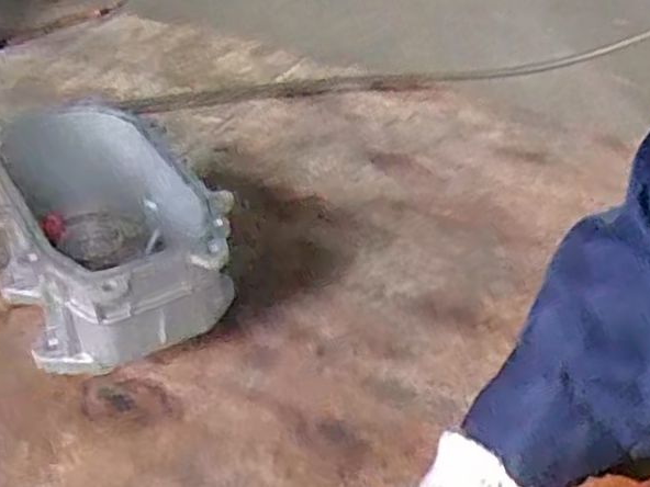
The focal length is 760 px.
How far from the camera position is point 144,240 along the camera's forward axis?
0.77 meters

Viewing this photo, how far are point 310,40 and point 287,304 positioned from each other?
3.298ft

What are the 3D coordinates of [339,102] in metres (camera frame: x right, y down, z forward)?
(0.020, -0.189, 1.014)

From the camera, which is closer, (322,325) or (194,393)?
(194,393)

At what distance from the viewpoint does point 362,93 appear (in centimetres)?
103.2

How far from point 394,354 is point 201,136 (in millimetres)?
419

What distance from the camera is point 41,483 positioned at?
563mm

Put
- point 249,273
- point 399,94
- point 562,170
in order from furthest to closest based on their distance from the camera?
1. point 399,94
2. point 562,170
3. point 249,273

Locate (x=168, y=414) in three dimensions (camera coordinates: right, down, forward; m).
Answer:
(-0.125, 0.137, 0.615)

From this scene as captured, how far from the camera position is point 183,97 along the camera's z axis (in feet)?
3.31

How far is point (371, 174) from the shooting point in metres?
0.89

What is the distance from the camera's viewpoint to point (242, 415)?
60.9 cm

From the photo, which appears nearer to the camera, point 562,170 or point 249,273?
point 249,273

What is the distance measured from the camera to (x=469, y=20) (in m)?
1.65

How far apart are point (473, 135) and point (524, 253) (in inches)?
9.05

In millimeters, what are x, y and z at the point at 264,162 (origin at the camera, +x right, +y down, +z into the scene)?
(-72, -96, 905)

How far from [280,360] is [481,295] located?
0.687 feet

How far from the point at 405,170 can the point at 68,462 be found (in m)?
0.50

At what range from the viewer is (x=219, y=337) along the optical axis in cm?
67.7

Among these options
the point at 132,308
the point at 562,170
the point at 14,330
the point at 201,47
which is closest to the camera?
the point at 132,308

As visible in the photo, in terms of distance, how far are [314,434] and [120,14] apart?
881 millimetres

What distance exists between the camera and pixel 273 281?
0.74m

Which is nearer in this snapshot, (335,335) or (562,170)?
(335,335)
